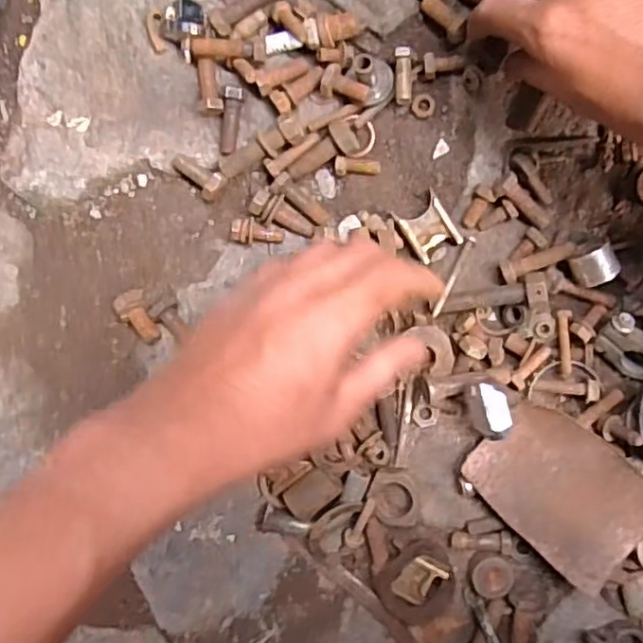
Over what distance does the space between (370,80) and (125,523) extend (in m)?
0.268

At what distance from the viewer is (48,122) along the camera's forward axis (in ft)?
1.352

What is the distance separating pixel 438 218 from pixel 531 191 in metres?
0.055

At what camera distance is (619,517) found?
373 mm

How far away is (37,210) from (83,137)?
0.187ft

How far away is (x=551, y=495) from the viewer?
0.377 metres

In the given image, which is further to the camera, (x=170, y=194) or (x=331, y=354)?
(x=170, y=194)

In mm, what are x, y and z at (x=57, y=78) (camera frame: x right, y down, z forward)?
(-156, -145, 402)

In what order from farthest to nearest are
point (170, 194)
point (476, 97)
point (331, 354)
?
point (170, 194) → point (476, 97) → point (331, 354)

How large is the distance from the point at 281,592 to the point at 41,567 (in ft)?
0.830

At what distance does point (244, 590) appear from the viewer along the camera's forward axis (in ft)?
1.403

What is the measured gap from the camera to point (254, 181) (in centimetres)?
39.9

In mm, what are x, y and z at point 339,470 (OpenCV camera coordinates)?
(11, 88, 403)

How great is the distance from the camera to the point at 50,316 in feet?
1.416

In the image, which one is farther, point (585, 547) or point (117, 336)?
point (117, 336)

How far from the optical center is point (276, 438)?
257mm

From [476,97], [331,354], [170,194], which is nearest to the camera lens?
[331,354]

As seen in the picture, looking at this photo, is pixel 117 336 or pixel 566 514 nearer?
pixel 566 514

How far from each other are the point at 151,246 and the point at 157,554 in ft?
0.620

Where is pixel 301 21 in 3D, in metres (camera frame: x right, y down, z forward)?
(-0.011, -0.169, 0.369)

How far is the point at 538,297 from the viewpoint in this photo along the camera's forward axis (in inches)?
14.34

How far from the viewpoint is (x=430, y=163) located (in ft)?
1.264

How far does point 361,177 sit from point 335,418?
0.554 ft
